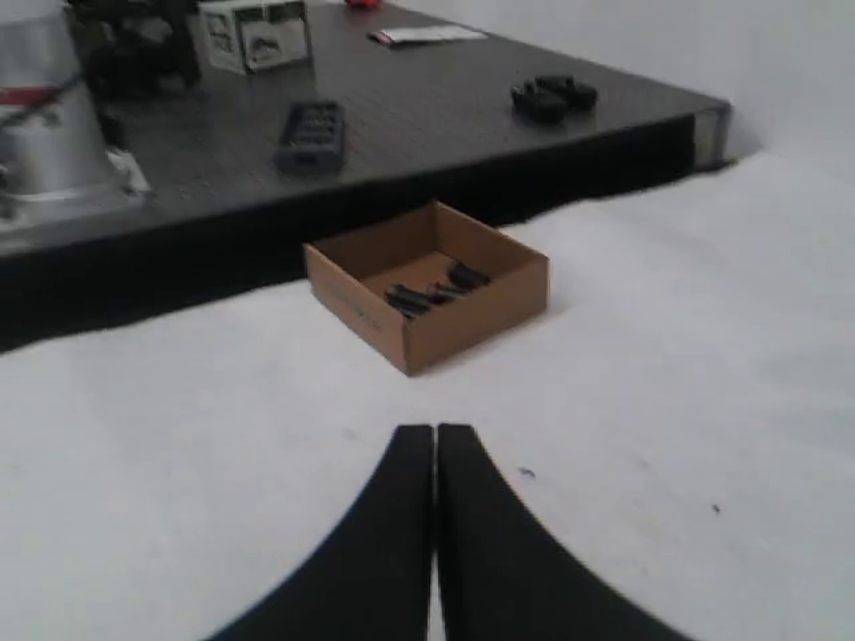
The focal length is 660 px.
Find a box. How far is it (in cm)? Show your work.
Pixel: (480, 314)
Endpoints: (337, 317), (539, 251)
Size in pixels = sqrt((539 - 337)^2 + (317 - 251)^2) = 213 px
True size ≈ 17.5 cm
Distance from the camera = focal length * true size / size in pixels = 660 * 17.5 / 213 = 54.2 cm
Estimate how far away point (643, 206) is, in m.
0.733
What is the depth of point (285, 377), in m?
0.490
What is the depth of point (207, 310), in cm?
57.3
